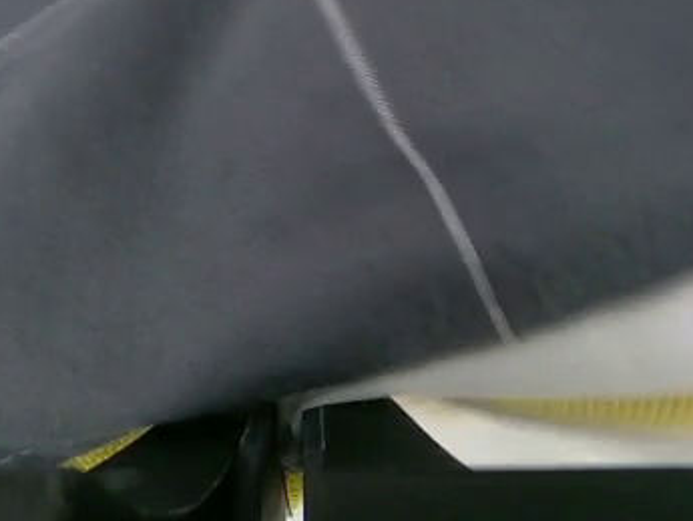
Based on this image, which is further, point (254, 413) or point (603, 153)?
point (603, 153)

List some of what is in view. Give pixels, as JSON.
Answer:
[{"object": "pillow", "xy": [350, 176]}]

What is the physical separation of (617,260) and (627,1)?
0.058m

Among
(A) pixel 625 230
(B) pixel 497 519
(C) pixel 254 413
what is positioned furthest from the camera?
(A) pixel 625 230

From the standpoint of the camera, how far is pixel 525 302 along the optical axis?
0.558 feet

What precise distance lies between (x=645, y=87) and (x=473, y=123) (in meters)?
0.037

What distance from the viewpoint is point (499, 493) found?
0.111 feet

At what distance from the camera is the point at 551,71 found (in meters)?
0.176

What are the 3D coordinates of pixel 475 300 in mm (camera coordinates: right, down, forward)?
(27, 8, 169)

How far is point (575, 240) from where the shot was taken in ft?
0.555

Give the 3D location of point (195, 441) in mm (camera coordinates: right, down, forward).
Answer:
(-16, 19, 86)

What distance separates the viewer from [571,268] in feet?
0.556

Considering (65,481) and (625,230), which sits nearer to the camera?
(65,481)

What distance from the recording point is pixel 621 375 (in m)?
0.193

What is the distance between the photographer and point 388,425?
9.0 cm

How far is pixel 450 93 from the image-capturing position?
0.182 m

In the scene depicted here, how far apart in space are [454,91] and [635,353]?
75mm

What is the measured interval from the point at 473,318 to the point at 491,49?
63 millimetres
